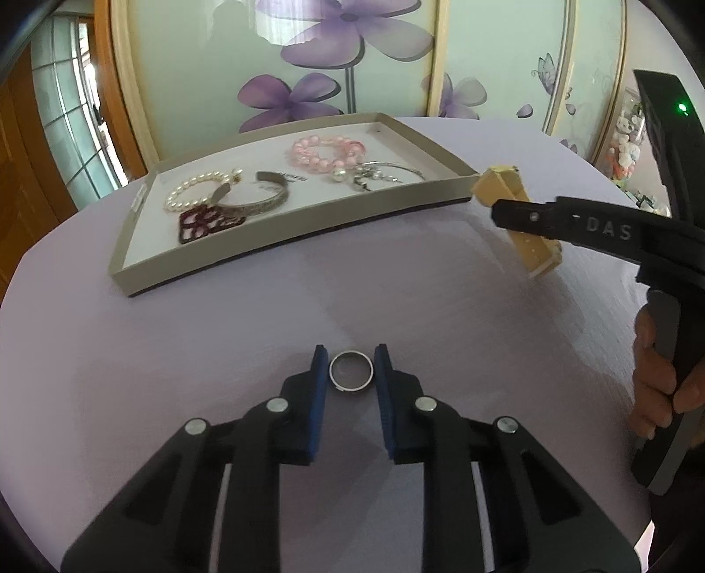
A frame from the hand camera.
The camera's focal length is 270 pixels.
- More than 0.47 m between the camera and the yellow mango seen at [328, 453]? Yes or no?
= can't see any yellow mango
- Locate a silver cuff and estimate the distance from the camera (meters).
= [261, 205], 0.190 m
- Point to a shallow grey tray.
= [294, 224]
